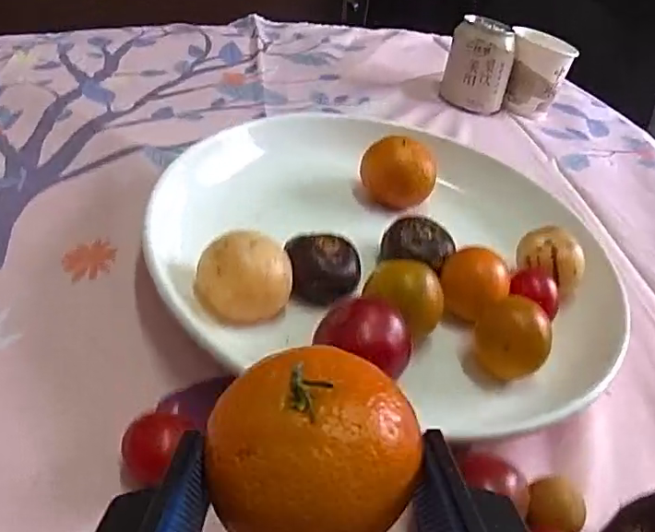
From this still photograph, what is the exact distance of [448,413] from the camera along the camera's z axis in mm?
234

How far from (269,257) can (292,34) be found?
0.482 metres

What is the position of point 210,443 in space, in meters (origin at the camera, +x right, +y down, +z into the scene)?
(-0.023, 0.035, 0.106)

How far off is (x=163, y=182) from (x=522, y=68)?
1.349 feet

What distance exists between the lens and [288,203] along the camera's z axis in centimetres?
33.8

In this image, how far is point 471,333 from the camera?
275mm

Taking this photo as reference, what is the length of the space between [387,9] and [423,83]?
27.71 inches

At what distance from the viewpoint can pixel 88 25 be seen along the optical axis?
3.470 feet

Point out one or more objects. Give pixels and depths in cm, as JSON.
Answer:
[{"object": "pale yellow fruit", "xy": [243, 277], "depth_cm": 24.2}, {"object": "red tomato", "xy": [363, 333], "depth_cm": 21.5}, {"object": "white oval plate", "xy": [282, 160], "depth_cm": 35.6}, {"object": "cherry tomato", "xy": [153, 443], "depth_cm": 18.2}, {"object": "round orange", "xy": [315, 453], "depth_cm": 9.6}]

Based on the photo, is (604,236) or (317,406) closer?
(317,406)

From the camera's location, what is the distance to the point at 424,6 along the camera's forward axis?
3.878 feet

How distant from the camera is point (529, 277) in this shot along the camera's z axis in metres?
0.280

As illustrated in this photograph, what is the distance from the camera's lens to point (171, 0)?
1092mm

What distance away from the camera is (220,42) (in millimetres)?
567

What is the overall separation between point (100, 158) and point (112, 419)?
215 millimetres

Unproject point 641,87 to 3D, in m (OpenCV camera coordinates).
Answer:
(0.929, -0.543, 1.441)

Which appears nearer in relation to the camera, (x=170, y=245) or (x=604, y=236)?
(x=170, y=245)

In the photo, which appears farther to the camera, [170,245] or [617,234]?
[617,234]
